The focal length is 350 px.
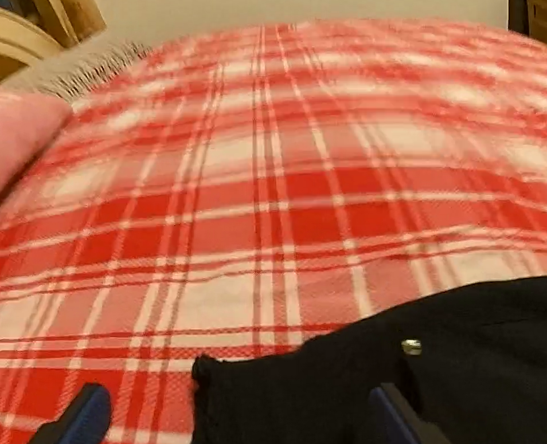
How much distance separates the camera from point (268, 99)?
1.382ft

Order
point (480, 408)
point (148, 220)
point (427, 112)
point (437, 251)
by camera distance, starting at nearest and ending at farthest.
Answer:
point (480, 408), point (437, 251), point (148, 220), point (427, 112)

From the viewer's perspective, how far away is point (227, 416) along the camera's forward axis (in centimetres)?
12.8

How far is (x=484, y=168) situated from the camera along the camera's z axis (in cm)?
27.7

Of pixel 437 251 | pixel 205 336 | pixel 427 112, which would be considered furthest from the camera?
pixel 427 112

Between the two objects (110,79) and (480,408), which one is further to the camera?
(110,79)

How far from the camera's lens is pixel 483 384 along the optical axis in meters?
0.121

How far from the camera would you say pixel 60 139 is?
0.448 m

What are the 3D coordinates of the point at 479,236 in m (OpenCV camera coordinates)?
(0.142, 0.003, 0.212)

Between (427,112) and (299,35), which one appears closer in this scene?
(427,112)

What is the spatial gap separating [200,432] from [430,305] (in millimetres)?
121

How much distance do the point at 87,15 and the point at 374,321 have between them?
1558 millimetres

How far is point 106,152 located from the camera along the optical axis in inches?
14.64

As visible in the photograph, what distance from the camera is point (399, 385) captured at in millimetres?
130

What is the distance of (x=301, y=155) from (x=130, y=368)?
0.721ft

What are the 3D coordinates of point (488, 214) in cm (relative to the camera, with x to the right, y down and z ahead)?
(16.1, -1.3, 22.9)

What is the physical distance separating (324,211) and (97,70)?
0.753 metres

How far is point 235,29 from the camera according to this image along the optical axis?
100.3 centimetres

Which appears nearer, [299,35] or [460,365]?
[460,365]

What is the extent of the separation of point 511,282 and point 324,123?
245 millimetres

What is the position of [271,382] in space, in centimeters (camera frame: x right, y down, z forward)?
(0.0, 6.8, 13.8)

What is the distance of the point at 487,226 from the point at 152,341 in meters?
0.234

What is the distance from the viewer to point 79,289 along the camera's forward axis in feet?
0.694
